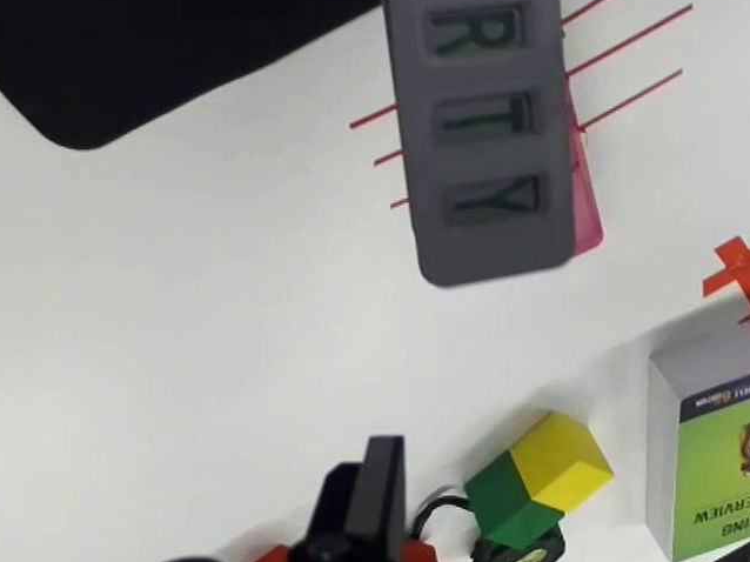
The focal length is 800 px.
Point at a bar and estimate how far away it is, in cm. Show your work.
Position in the image: (487, 156)
Edges: (397, 118), (567, 101)
Apparent size = sqrt((567 - 397)**2 + (118 - 101)**2) = 171 px
Real size ~ 5.0 cm
Distance = focal length * real size / apparent size = 800 * 5.0 / 171 = 23.4 cm
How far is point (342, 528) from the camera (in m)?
0.12
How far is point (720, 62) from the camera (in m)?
0.43
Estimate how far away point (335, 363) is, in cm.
49.9
